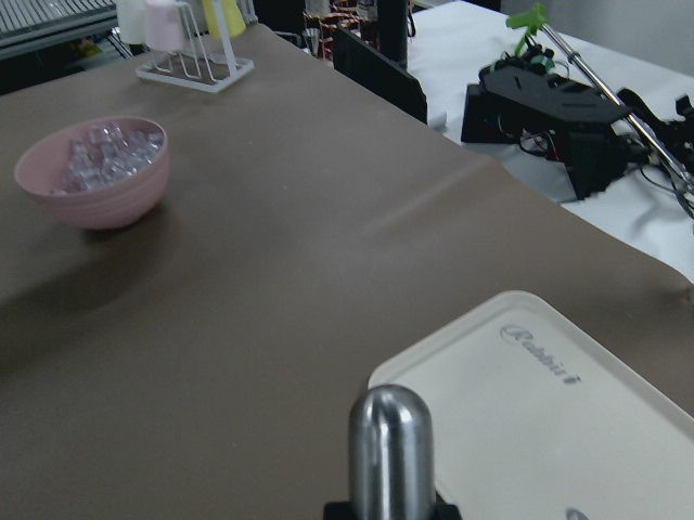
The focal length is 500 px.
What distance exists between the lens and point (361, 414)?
0.131m

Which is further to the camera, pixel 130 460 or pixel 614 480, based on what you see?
pixel 130 460

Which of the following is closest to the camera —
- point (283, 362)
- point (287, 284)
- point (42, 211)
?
point (283, 362)

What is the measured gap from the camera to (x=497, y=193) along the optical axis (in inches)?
27.51

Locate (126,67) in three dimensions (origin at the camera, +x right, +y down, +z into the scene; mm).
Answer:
(-504, -434, 1138)

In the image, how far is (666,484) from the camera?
0.404 meters

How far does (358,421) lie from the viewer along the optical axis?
13.1cm

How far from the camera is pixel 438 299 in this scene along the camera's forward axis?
0.567 meters

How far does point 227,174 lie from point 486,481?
0.576 m

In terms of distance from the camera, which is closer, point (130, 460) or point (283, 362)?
point (130, 460)

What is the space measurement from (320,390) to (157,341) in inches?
7.78

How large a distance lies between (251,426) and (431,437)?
377 millimetres

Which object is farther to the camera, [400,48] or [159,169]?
[400,48]

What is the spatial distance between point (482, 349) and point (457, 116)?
27.04 inches

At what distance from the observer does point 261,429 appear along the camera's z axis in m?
0.469

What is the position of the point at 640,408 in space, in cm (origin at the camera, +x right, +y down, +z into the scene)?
(26.4, 13.6, 45.2)

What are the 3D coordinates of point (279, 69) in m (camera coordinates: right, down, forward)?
(-0.146, -0.400, 1.061)

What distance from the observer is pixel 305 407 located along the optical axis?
48.2 centimetres

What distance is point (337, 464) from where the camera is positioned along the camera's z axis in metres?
0.440

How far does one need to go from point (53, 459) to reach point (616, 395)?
1.722ft

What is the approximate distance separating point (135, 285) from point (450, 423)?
0.412 meters

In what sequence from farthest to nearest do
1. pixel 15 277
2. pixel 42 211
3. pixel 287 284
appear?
pixel 42 211 → pixel 15 277 → pixel 287 284

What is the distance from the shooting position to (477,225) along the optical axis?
0.653 meters
